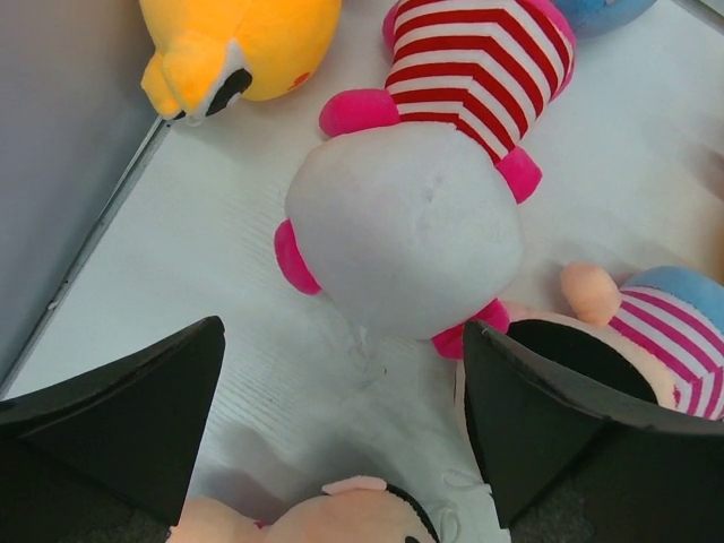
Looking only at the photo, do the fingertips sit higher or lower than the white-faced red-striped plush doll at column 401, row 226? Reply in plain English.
The fingertips are lower in the photo.

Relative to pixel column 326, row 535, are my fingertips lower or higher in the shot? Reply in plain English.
In the shot, the fingertips appear higher than pixel column 326, row 535.

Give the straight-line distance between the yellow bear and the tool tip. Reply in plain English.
From the end effector fingertips to the yellow bear it is 5.2 inches.

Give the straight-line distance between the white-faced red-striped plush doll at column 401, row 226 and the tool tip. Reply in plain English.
From the end effector fingertips to the white-faced red-striped plush doll at column 401, row 226 it is 2.5 inches.

